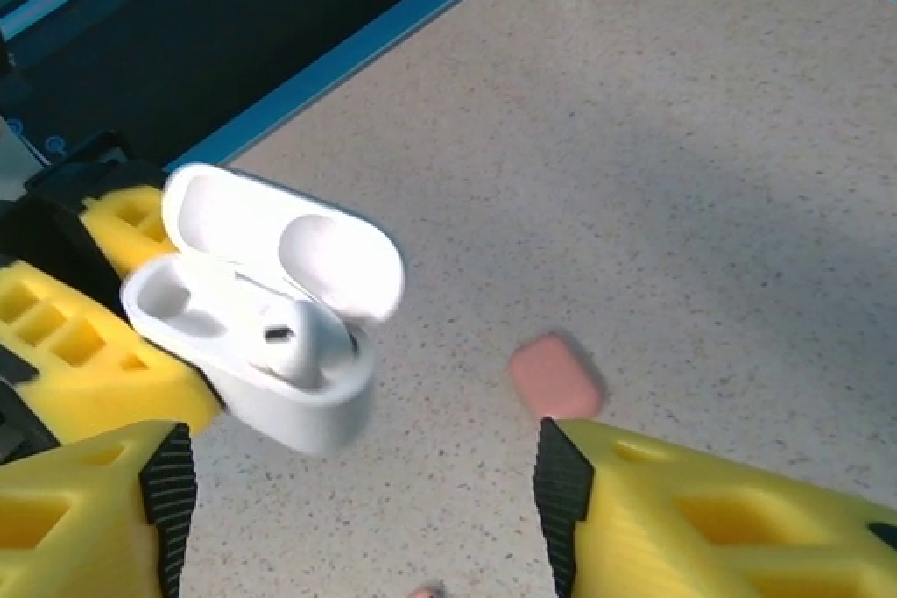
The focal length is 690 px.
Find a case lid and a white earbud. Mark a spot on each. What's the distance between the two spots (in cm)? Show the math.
Case lid: at (228, 216), depth ≈ 15.1 cm
White earbud: at (305, 341), depth ≈ 12.7 cm
Offset in the image plane ≈ 2.9 cm
Depth offset = 15.1 − 12.7 = 2.4 cm
Total distance = √(offset in the image plane² + depth offset²) = √(2.9² + 2.4²) = 3.8 cm
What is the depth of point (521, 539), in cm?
39.5
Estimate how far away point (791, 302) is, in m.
0.43
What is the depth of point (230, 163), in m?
0.73
